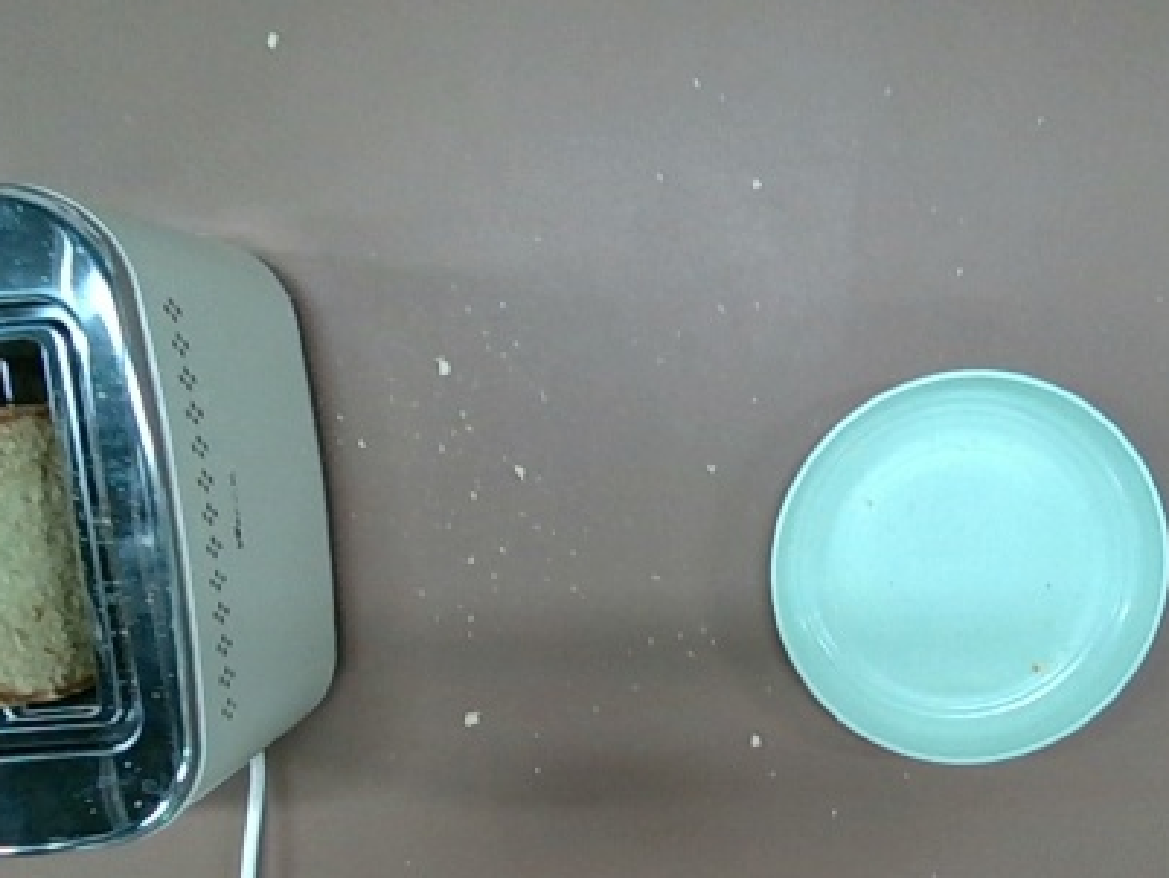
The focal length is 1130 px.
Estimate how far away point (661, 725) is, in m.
0.60
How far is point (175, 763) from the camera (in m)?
0.42
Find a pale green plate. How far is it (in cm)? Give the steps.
Position in the image: (969, 536)
Edges: (772, 568), (1167, 568)
Size in the image = 1167 − 772 = 395 px
Real size ≈ 19.9 cm
Distance = focal length × real size ÷ size in the image = 1130 × 19.9 ÷ 395 = 56.9 cm
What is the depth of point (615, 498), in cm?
58.3
